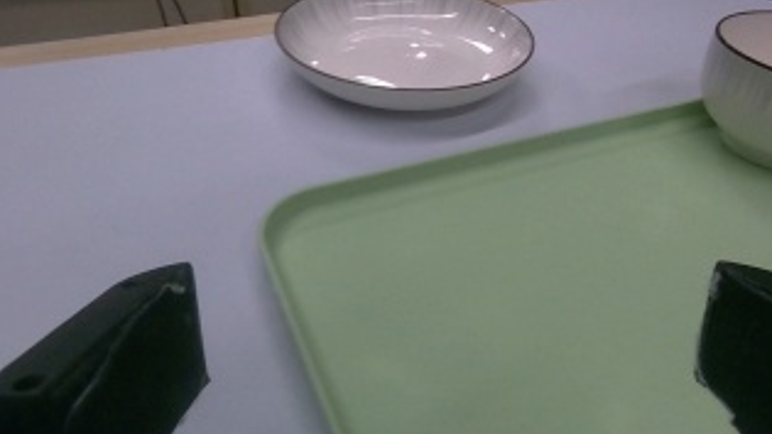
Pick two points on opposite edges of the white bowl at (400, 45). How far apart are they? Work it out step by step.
Real size ≈ 17.3 cm
Edges: (283, 47), (533, 47)
Size in the image = 533 − 283 = 250 px
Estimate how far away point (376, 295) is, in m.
0.23
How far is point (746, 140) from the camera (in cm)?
30.4
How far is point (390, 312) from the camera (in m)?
0.23
